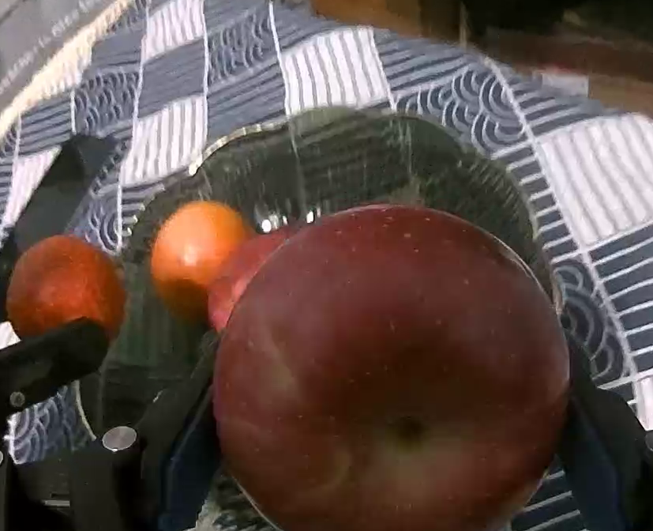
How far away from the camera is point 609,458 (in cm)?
6.7

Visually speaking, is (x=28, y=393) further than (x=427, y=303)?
Yes

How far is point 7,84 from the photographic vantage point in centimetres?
44.3

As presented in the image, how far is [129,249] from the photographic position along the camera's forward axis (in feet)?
0.915

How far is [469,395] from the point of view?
71mm

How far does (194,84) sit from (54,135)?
15.7 centimetres

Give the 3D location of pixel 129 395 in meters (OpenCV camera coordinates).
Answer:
(-0.116, 0.077, 0.262)

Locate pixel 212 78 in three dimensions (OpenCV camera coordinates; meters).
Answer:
(-0.099, -0.152, 0.378)

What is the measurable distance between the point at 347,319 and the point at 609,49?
0.692 m

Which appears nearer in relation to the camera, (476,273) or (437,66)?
(476,273)

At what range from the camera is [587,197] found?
230mm

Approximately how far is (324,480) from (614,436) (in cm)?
5.0

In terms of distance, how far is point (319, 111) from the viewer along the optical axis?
283 millimetres

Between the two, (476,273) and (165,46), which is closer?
(476,273)

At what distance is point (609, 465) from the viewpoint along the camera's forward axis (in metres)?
0.066

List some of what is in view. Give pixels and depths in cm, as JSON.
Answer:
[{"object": "heavier red apple", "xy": [392, 388], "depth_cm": 7.1}]

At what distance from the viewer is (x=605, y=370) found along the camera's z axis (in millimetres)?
187

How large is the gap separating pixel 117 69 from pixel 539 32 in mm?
577
